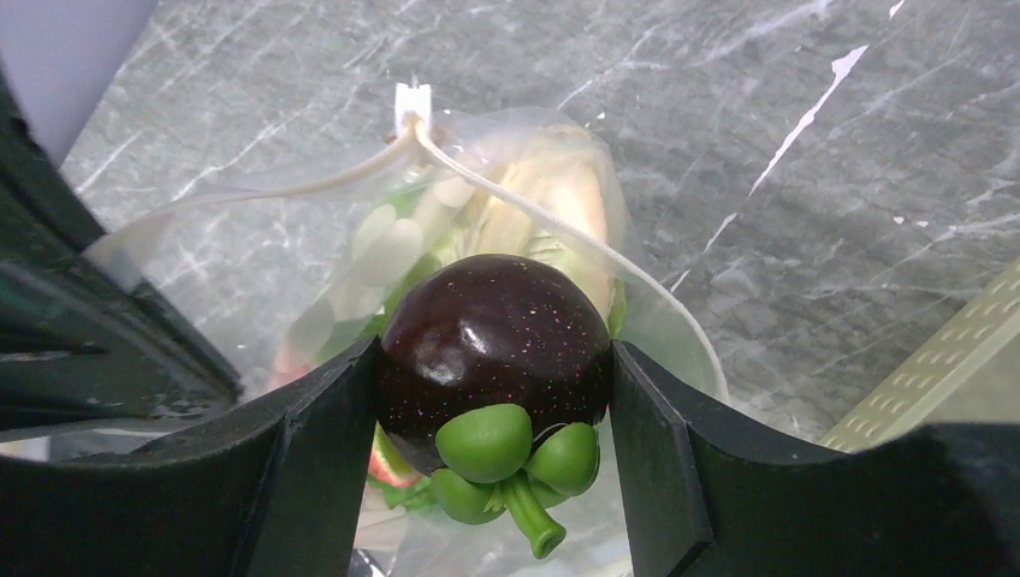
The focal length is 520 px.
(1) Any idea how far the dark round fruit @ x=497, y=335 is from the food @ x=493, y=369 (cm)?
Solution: 0.8
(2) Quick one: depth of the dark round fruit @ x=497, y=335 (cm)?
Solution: 11.6
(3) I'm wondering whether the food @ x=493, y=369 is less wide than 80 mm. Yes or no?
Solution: Yes
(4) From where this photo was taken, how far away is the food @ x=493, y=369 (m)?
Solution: 0.113
